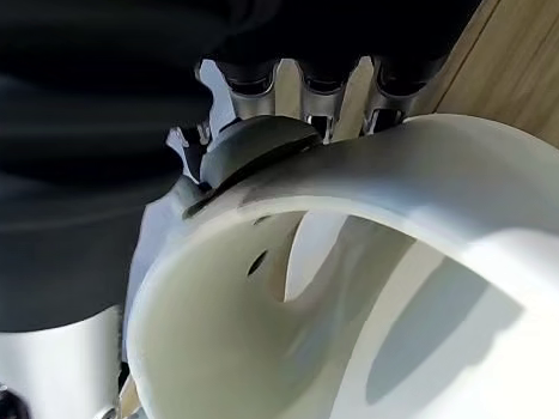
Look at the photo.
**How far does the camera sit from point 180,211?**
It's 9.9 cm away.

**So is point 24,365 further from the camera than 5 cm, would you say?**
Yes.

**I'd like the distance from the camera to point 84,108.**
4.9 cm from the camera.

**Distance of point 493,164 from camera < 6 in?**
Yes.

